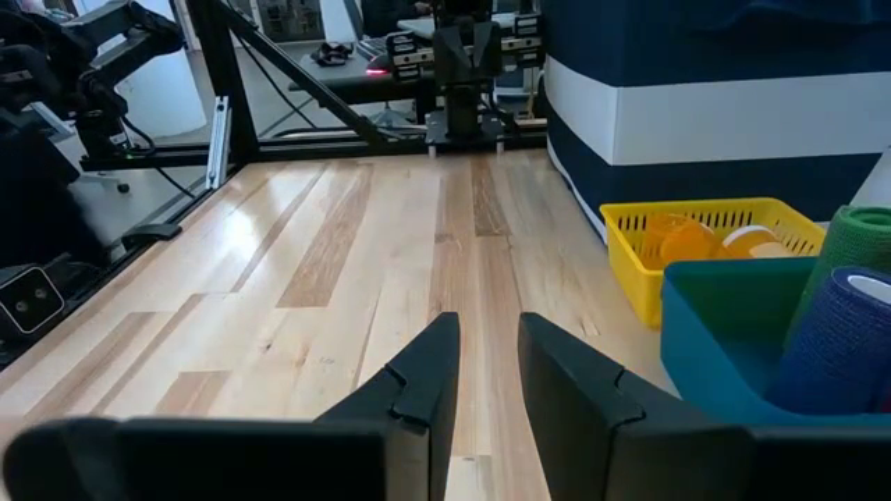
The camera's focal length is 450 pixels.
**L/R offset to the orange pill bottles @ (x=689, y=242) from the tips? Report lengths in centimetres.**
Right 19.3 cm.

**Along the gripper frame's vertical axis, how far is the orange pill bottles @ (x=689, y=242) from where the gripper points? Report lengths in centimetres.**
Down 6.9 cm.

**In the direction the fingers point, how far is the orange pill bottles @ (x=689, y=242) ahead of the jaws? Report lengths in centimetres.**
Around 25.9 cm.

